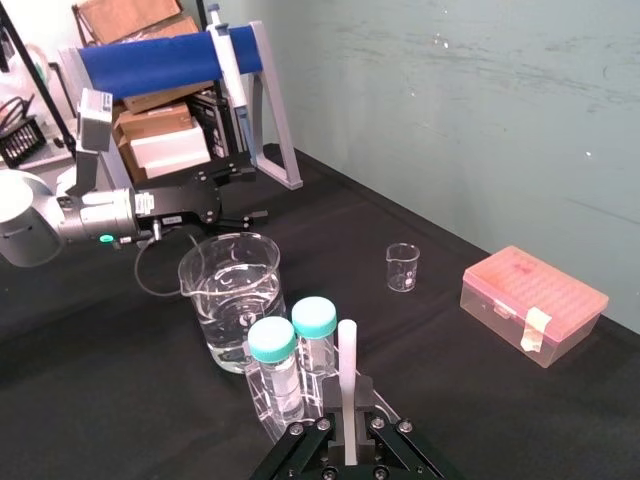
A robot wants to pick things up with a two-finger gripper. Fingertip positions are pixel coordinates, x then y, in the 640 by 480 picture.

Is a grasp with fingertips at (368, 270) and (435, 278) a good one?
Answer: Yes

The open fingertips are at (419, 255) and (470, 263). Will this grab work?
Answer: No

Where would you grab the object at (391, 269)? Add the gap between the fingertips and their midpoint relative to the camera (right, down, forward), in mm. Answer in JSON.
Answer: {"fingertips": [[377, 269], [426, 273]], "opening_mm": 60, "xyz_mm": [98, 32, 498]}

